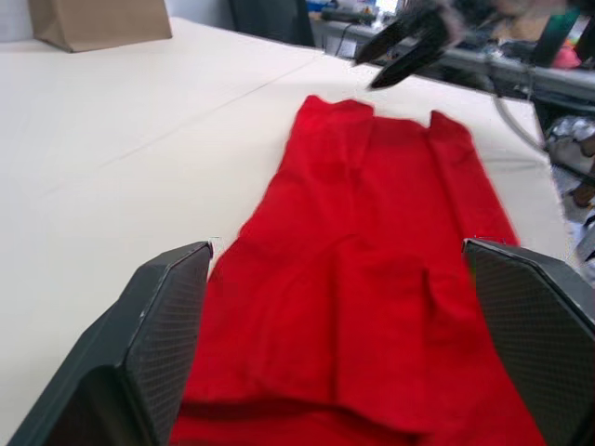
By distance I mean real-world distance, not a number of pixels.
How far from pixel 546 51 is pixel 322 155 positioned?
2.771 ft

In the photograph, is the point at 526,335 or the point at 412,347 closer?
the point at 526,335

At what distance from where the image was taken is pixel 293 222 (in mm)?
275

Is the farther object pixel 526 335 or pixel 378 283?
pixel 378 283

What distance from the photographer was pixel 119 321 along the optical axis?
6.2 cm

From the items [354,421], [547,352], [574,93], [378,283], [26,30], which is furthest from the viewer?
[574,93]

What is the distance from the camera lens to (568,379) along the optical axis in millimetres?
62

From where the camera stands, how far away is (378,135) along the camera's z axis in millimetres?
427

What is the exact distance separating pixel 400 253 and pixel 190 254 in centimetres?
19.5

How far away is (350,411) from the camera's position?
0.549 feet

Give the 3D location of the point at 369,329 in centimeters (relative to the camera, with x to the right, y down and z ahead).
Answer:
(4.0, 5.9, 20.2)

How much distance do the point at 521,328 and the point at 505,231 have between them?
26.3 centimetres

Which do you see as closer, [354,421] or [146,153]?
[354,421]

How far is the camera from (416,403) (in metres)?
0.174

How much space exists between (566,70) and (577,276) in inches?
43.40

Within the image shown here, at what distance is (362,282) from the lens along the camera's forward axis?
22.7 cm

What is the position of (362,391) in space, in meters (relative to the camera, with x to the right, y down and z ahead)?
(0.031, 0.080, 0.173)

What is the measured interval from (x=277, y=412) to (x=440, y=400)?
0.079 meters

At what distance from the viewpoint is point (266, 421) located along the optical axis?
0.529 feet

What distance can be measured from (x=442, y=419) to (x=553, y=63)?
40.75 inches

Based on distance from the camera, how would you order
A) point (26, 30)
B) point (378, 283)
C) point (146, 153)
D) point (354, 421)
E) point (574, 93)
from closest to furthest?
point (354, 421), point (378, 283), point (146, 153), point (26, 30), point (574, 93)

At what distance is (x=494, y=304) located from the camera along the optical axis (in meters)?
0.085

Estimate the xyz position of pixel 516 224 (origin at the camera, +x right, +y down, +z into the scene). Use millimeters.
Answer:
(201, 2, 333)
